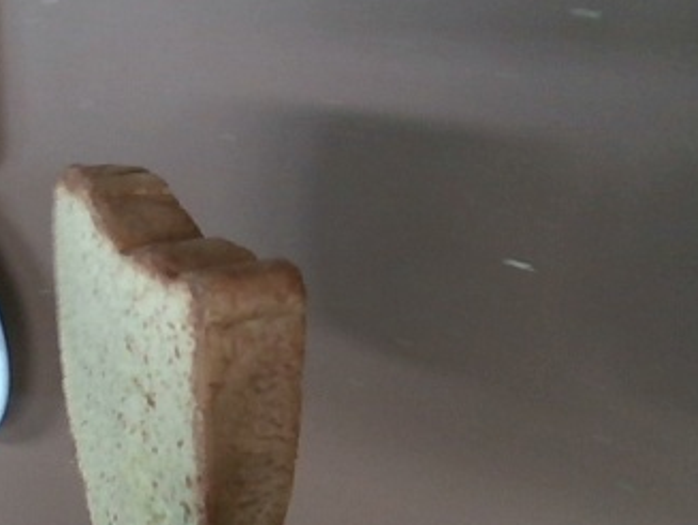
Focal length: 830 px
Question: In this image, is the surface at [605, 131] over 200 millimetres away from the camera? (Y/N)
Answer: Y

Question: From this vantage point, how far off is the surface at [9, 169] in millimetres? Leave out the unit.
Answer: 508

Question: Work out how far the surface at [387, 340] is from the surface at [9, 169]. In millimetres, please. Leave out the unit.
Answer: 270

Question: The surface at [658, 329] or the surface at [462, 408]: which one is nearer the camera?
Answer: surface at [658, 329]

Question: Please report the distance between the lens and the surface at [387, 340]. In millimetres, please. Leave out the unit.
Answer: 419

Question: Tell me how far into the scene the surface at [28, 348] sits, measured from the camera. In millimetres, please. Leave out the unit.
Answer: 562

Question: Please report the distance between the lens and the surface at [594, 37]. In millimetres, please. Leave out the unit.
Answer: 329

